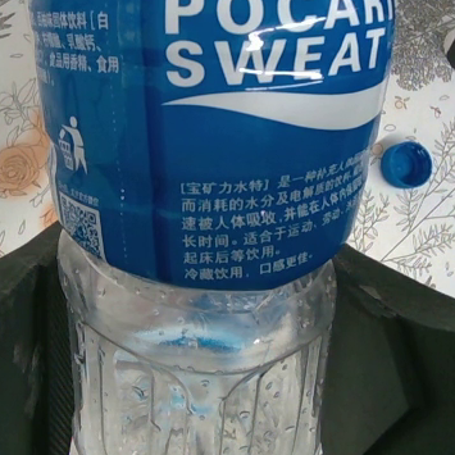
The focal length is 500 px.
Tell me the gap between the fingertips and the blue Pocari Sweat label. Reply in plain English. The blue Pocari Sweat label sits 8.7 centimetres from the gripper's fingertips.
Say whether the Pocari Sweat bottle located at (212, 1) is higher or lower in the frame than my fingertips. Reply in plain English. In the frame, the Pocari Sweat bottle located at (212, 1) appears higher than the fingertips.
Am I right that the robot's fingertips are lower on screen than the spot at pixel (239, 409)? No.
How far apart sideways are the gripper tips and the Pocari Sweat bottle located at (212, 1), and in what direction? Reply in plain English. To line the gripper up with the Pocari Sweat bottle located at (212, 1), it needs to move 0.2 centimetres right.
